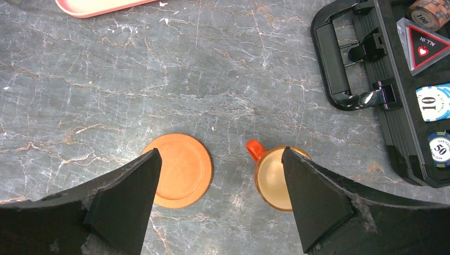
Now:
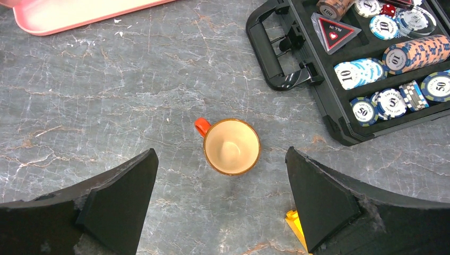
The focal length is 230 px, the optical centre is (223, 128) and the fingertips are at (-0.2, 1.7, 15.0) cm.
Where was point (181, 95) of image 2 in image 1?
[229, 101]
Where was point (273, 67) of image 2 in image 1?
[338, 81]
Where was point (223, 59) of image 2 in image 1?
[280, 62]
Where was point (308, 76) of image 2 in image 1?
[382, 100]
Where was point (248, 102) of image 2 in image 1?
[302, 117]
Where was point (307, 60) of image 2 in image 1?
[384, 80]
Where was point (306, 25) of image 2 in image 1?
[391, 35]
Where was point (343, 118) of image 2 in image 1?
[416, 157]
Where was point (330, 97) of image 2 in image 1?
[405, 129]
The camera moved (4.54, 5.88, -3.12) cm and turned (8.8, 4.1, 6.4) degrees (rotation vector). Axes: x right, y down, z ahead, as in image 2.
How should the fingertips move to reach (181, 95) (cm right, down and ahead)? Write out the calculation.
In image 1: (229, 101)
Lens distortion: small
Corrected for the turn = (229, 101) rotated by (-8.8, -4.1, -6.4) degrees = (211, 137)
Shift in y = 137 − 95 = 42 px
Pixels from centre = 137 − 128 = 9 px
Depth = (focal length × move down − pixels from centre × move ahead) / shift = (230 × 5.88 − 9 × (-3.12)) / 42 = (1352.4 − (-28.08)) / 42 = 1380.48 / 42 = 32.9 cm
Right of the camera = (x − centre x) × depth / focal length = (181 − 223) × 32.9 / 230 = -6.0 cm
Down from the camera = (y − centre y) × depth / focal length = (95 − 128) × 32.9 / 230 = -4.7 cm
From the fingertips = (right, down, depth) − fingertips = (-6.0, -4.7, 32.9) − (-0.2, 1.7, 15.0) = (-5.8, -6.4, 17.9) cm
Between the fingers? no
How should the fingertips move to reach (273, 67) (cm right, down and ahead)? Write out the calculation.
In image 1: (338, 81)
Lens distortion: small
Corrected for the turn = (338, 81) rotated by (-8.8, -4.1, -6.4) degrees = (312, 107)
Shift in y = 107 − 67 = 40 px
Pixels from centre = 107 − 128 = -21 px
Depth = (focal length × move down − pixels from centre × move ahead) / shift = (230 × 5.88 − (-21) × (-3.12)) / 40 = (1352.4 − 65.52) / 40 = 1286.88 / 40 = 32.2 cm
Right of the camera = (x − centre x) × depth / focal length = (273 − 223) × 32.2 / 230 = 7.0 cm
Down from the camera = (y − centre y) × depth / focal length = (67 − 128) × 32.2 / 230 = -8.5 cm
From the fingertips = (right, down, depth) − fingertips = (7.0, -8.5, 32.2) − (-0.2, 1.7, 15.0) = (7.2, -10.2, 17.2) cm
Between the fingers? no
